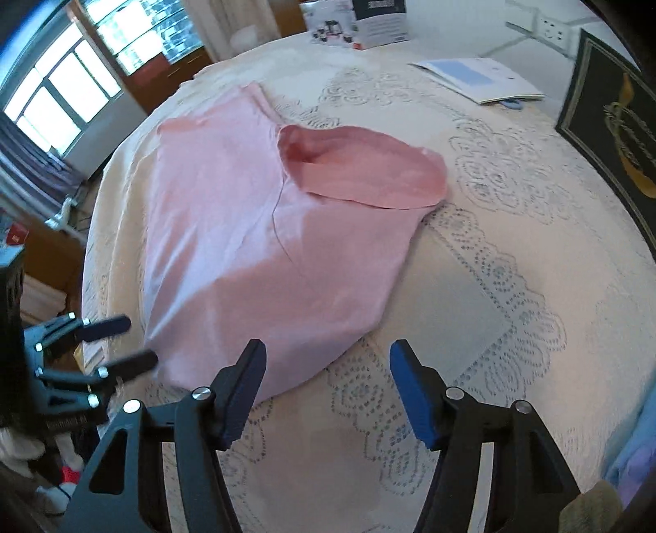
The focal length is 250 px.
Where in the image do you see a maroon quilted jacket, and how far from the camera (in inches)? no maroon quilted jacket visible
